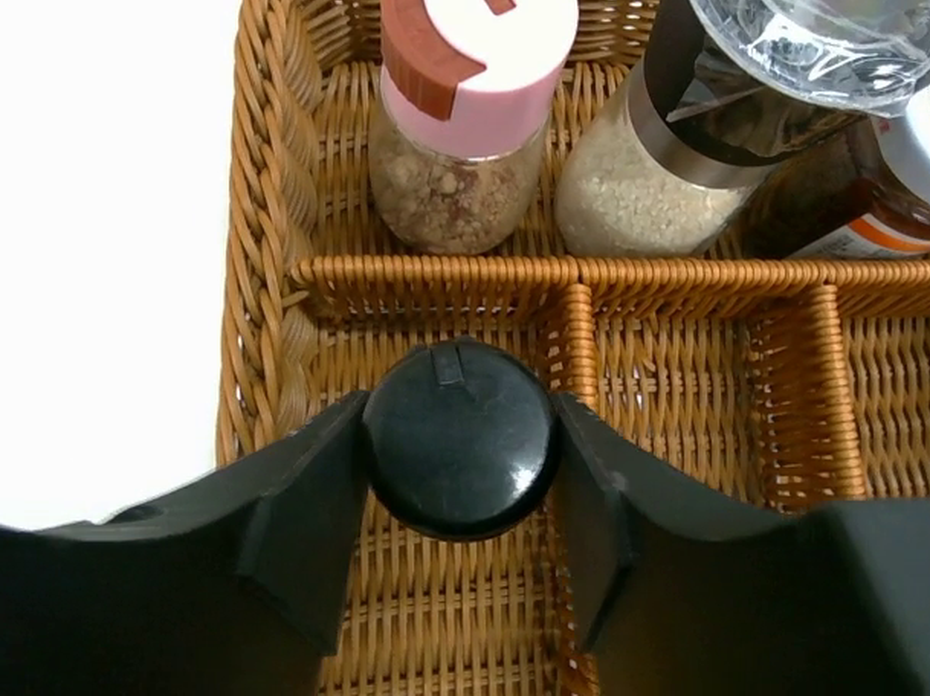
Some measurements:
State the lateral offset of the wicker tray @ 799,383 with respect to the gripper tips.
The left-right offset of the wicker tray @ 799,383 with respect to the end effector is 0.118 m to the right.
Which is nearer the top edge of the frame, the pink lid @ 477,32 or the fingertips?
The pink lid @ 477,32 is closer to the top edge than the fingertips.
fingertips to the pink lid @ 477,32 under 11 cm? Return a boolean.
True
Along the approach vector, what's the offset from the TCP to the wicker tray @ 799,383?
The approach depth from the fingertips to the wicker tray @ 799,383 is about 0.037 m.
